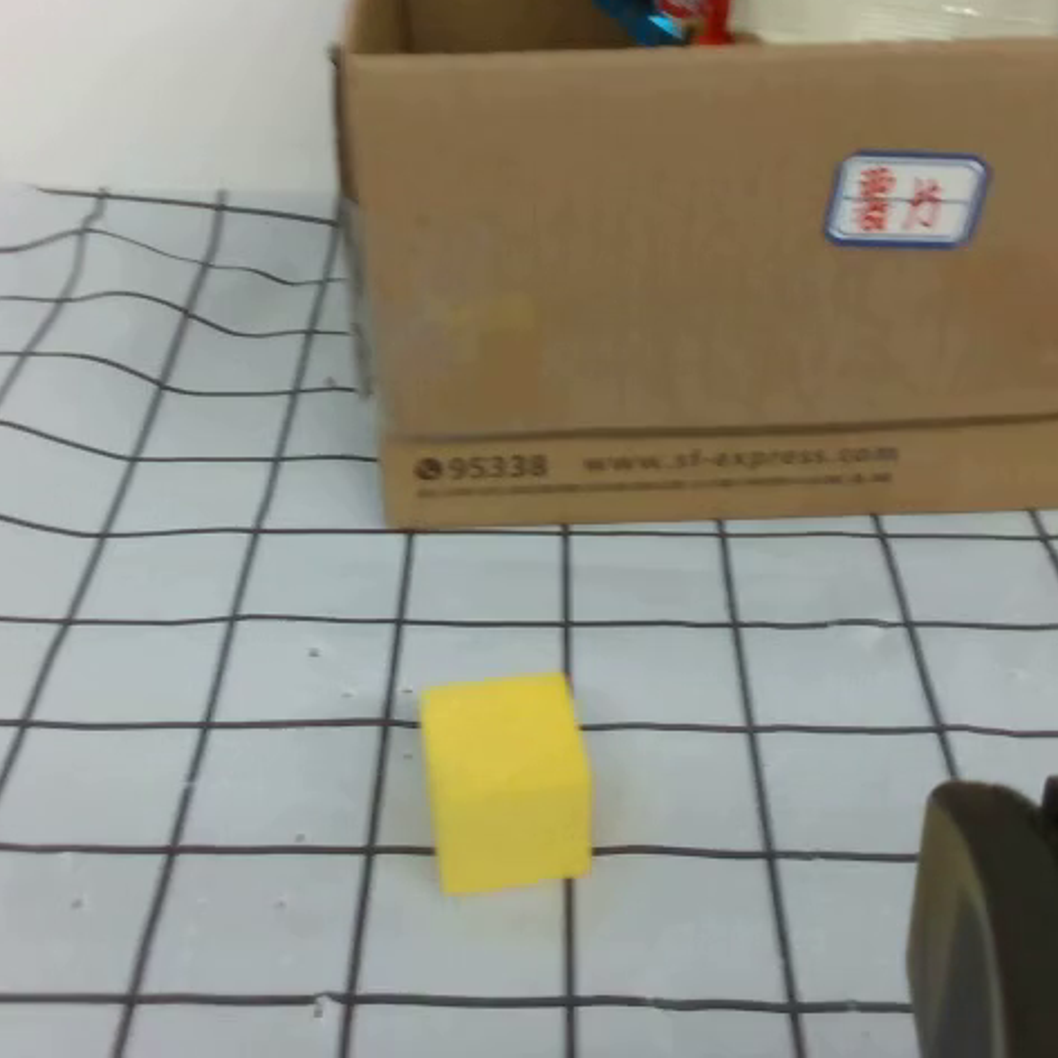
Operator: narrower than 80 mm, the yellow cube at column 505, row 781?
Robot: yes
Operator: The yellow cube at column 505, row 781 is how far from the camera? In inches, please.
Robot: 12.2
